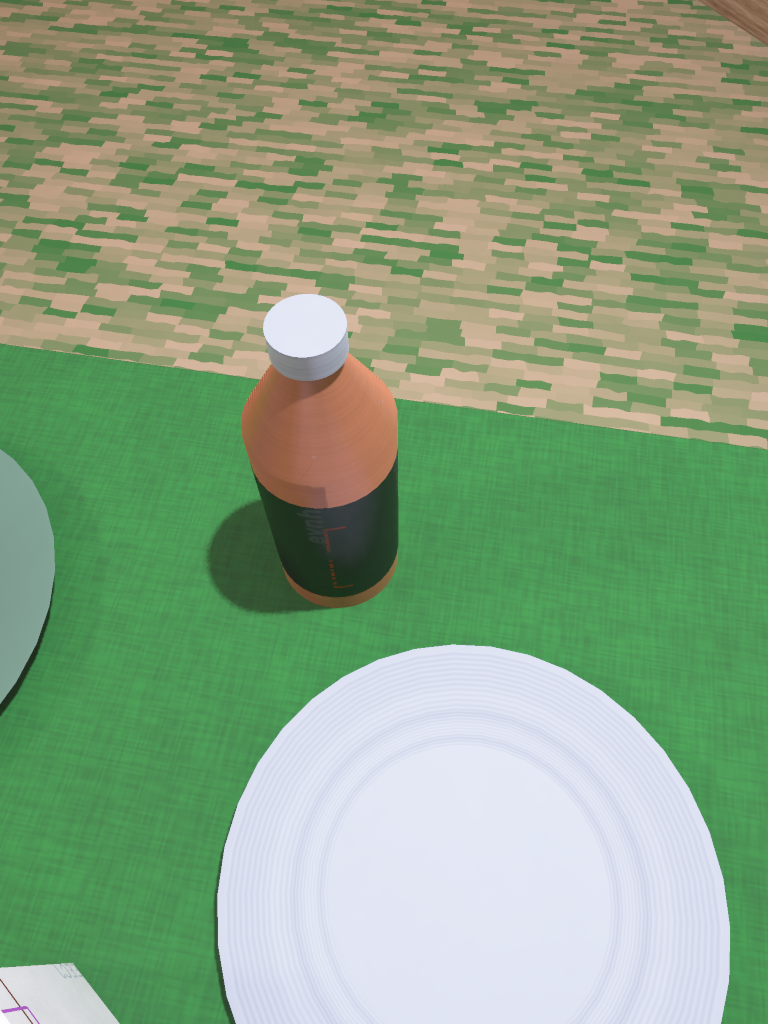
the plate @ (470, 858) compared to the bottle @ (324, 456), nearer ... bottle
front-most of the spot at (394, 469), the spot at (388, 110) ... spot at (394, 469)
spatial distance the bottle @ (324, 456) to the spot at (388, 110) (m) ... 2.115
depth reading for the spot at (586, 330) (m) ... 1.730
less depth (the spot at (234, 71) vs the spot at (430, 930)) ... spot at (430, 930)
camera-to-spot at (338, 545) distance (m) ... 0.359
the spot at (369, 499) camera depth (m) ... 0.335
